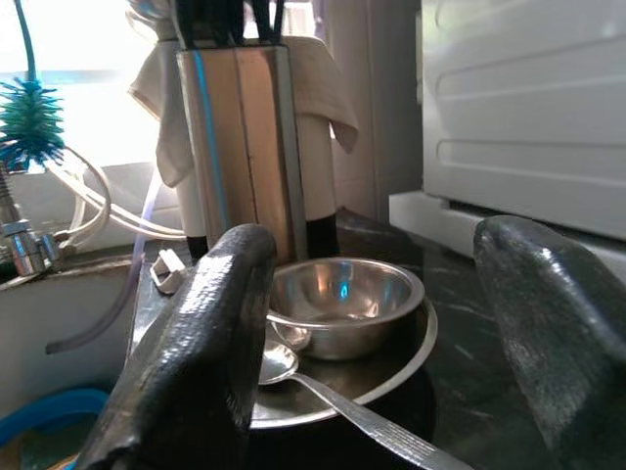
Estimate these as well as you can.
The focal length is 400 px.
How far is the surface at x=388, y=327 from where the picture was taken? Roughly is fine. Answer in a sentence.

The depth is 24cm.

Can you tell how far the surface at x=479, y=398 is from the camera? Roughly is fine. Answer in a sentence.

The depth is 23cm.

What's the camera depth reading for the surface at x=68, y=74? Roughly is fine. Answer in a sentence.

The depth is 54cm.

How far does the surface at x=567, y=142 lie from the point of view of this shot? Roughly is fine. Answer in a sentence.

I'd estimate 36cm.

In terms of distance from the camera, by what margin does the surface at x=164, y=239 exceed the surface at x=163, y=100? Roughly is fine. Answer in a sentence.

My estimate is 8cm.

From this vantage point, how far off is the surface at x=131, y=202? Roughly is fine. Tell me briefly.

Somewhere near 56cm.

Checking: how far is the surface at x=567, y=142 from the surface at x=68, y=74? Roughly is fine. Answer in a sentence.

They're about 62cm apart.

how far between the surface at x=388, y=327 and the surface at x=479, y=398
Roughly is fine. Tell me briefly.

approx 7cm

